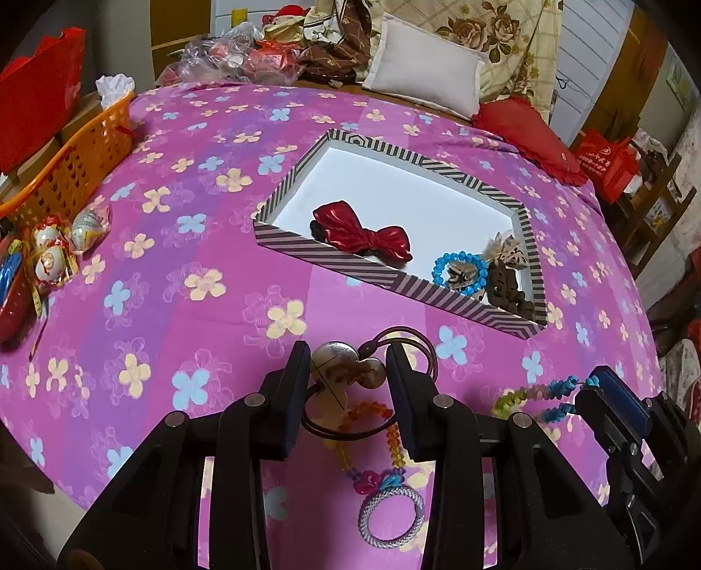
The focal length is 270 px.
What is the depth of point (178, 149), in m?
0.352
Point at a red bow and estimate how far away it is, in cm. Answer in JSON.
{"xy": [364, 233], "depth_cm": 26.5}
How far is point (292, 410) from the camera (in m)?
0.081
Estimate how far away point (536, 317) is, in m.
0.257
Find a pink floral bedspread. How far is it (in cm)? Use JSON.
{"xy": [175, 272], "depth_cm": 24.0}
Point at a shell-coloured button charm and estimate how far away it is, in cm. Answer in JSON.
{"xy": [348, 366], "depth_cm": 11.7}
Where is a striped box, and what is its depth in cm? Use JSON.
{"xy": [532, 259], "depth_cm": 29.9}
